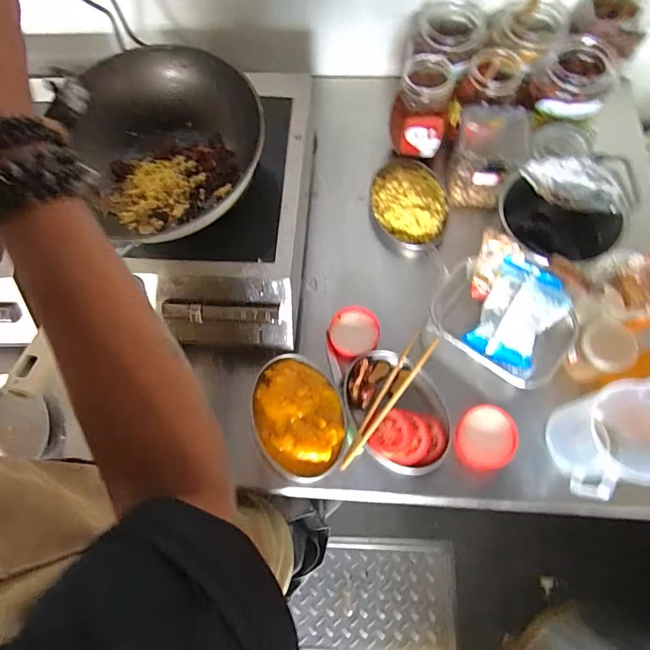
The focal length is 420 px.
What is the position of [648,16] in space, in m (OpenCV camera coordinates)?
(0.511, -0.487, 0.668)

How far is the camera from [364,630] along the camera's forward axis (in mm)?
1247

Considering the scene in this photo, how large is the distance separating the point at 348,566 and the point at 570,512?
894 mm

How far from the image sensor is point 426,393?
64.3cm

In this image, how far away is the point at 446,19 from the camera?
0.731m

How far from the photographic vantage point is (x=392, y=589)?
1.283 m

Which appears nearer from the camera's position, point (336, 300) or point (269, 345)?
point (269, 345)

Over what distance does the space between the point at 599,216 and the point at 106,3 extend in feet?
2.823

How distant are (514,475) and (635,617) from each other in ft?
2.888

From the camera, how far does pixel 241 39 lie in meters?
0.815

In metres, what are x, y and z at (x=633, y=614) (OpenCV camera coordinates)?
(0.800, 0.750, 1.098)

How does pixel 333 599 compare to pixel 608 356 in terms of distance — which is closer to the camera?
pixel 608 356

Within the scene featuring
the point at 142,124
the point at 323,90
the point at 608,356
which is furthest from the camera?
the point at 323,90

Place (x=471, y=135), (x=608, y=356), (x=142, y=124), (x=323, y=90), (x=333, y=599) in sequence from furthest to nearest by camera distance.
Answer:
(x=333, y=599) > (x=323, y=90) > (x=471, y=135) > (x=142, y=124) > (x=608, y=356)

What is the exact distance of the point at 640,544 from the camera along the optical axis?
1.166m

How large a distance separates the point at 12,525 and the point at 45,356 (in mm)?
212

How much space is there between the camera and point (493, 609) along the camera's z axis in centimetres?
128.8

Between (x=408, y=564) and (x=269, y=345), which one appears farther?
(x=408, y=564)

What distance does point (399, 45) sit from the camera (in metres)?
0.816

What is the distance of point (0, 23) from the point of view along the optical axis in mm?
197

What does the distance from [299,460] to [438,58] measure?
66.4cm

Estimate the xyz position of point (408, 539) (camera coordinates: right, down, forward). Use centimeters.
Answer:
(26.1, 66.8, 131.8)

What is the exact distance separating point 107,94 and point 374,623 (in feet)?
4.759
